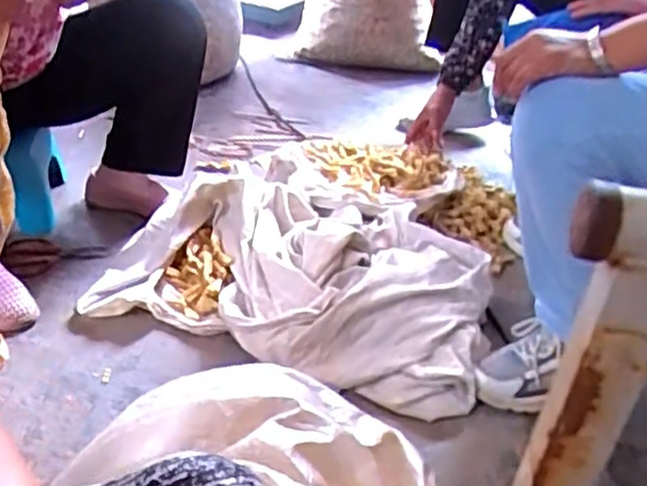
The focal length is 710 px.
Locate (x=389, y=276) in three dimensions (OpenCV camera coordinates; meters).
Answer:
(0.092, 0.047, 0.991)

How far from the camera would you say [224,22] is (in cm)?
187.2

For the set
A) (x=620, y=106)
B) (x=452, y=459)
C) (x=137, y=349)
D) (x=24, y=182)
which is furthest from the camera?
(x=24, y=182)

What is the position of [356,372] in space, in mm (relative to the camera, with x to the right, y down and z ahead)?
(45, 176, 960)

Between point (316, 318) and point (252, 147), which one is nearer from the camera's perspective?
point (316, 318)

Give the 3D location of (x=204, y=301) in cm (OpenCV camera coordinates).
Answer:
(-18.5, 9.1, 109.8)

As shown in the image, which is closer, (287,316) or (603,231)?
(603,231)

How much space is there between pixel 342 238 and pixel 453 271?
6.78 inches

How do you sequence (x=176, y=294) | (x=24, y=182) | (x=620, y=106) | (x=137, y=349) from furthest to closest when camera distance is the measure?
(x=24, y=182) → (x=176, y=294) → (x=137, y=349) → (x=620, y=106)

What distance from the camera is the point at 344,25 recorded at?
5.938ft

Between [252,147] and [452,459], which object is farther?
[252,147]

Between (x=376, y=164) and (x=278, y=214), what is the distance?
0.24 metres

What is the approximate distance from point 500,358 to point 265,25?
151.4 centimetres

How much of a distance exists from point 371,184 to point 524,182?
429mm

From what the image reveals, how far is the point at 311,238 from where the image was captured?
1069 millimetres

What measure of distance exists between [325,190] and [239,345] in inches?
14.22

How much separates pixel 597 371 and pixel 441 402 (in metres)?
0.65

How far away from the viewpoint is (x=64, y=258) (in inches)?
47.87

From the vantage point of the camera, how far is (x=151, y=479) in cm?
37.5

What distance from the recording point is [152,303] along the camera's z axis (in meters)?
1.08

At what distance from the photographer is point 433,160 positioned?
131.9cm

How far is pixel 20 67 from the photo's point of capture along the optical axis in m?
1.14

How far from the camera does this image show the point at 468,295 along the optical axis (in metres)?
1.00
